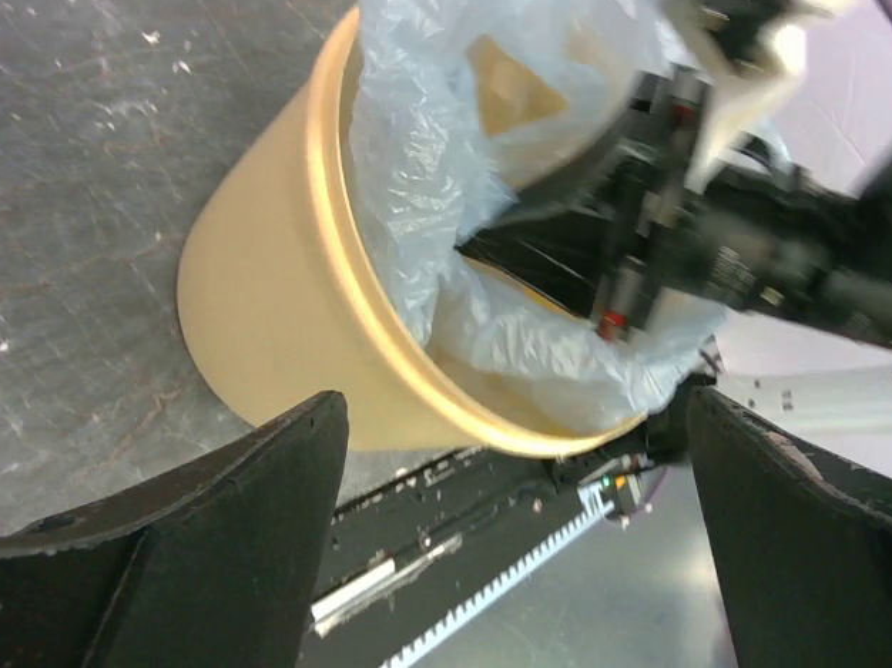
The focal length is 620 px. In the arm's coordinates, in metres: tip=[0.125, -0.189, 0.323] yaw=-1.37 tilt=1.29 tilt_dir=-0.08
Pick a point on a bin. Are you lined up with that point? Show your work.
Bin: at (292, 329)
Where the gripper would land if it went straight down: (146, 471)
Gap right in the picture ≈ 0.009 m
Gap up in the picture ≈ 0.054 m
Picture right, in the arm's axes = (cos(yaw), sin(yaw)) = (cos(-1.37), sin(-1.37)) = (0.199, -0.980)
Picture up, in the arm's axes = (-sin(yaw), cos(yaw)) = (0.980, 0.199)
Move = gap right × picture right + gap up × picture up = 0.009 × (0.199, -0.980) + 0.054 × (0.980, 0.199) = (0.055, 0.002) m
Target = tip + move = (0.125, -0.189) + (0.055, 0.002) = (0.180, -0.187) m
Distance to move = √(0.055² + 0.002²) = 0.055 m
Lined up (within 0.02 m)? 0.055 ≥ 0.02, so no
